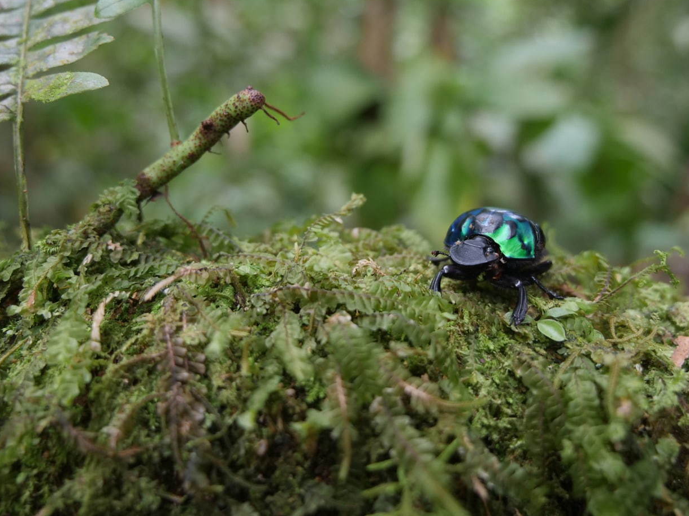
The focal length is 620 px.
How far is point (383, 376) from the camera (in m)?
0.087
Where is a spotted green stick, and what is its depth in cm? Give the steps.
Position in the image: (183, 154)
Edges: (77, 227), (263, 95)
Span in the image = sqrt((263 - 77)^2 + (227 - 95)^2) = 228 px
True span ≈ 4.2 cm
Depth = focal length * true span / span in the image = 620 * 4.2 / 228 = 11.4 cm
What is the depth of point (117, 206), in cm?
11.4
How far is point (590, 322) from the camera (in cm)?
10.9
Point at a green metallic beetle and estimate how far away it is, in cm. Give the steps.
Position in the image: (495, 253)
Edges: (446, 236), (562, 297)
Span in the image = sqrt((562 - 446)^2 + (297 - 236)^2) = 131 px
True span ≈ 2.4 cm
Depth = focal length * true span / span in the image = 620 * 2.4 / 131 = 11.4 cm
